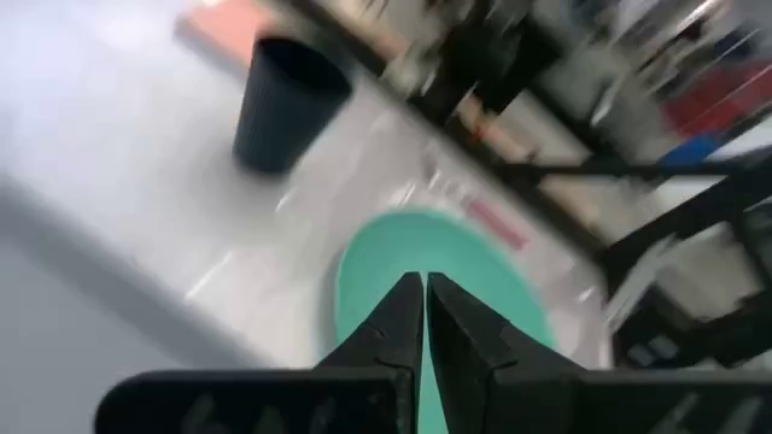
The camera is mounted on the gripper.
Do we move right or left to line up with the cup?

That's left.

Up or down, and how much, to bring the fingers in line with the cup in the wrist camera picture, in mm? Roughly is fine.

That's 40mm up, gripper frame.

Give the along-axis distance from the fingertip plane to the cup. (in mm) Roughly is fine.

It's 194mm.

